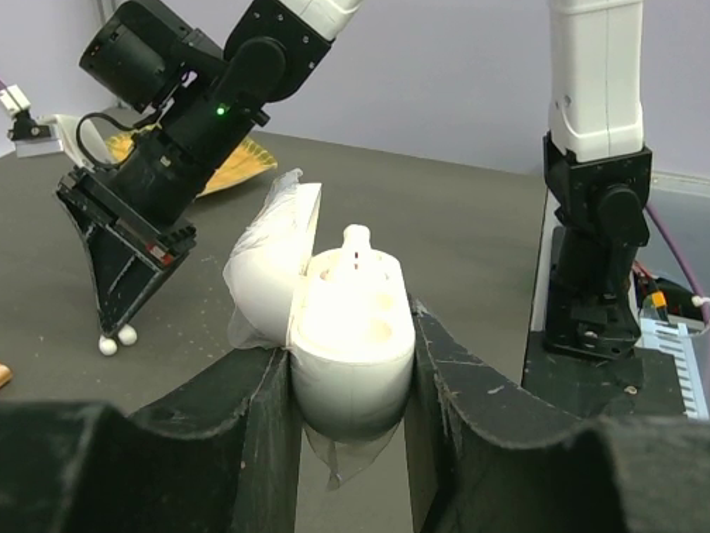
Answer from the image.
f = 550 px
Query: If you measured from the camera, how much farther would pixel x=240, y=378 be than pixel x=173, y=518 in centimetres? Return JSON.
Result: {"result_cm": 4.0}
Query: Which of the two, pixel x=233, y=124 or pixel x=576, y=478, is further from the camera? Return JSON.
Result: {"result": "pixel x=233, y=124"}
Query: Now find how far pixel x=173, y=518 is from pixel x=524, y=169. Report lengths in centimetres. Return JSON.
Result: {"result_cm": 80.5}
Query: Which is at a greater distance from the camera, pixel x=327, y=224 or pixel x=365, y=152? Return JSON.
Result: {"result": "pixel x=365, y=152"}
